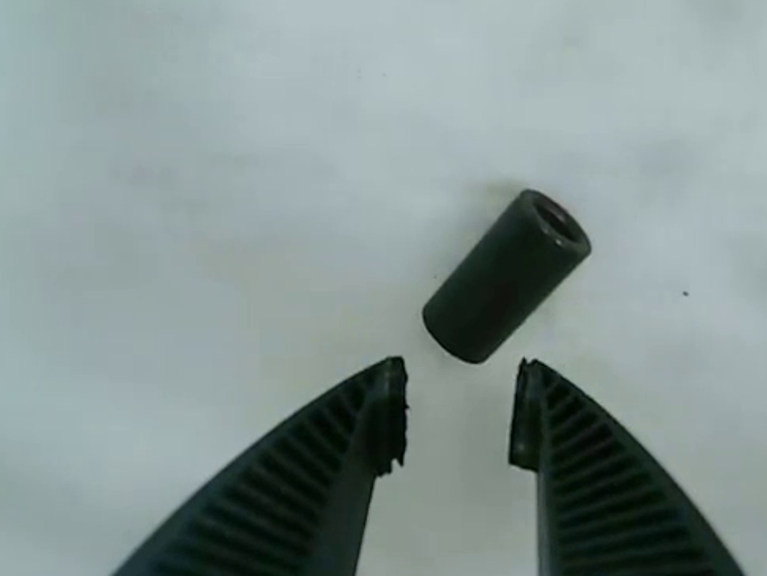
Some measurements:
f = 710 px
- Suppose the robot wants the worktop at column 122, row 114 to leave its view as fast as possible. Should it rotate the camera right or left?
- Right.
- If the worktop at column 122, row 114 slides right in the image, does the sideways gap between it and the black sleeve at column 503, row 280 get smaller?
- Yes.
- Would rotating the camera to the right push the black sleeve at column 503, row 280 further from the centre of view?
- No.
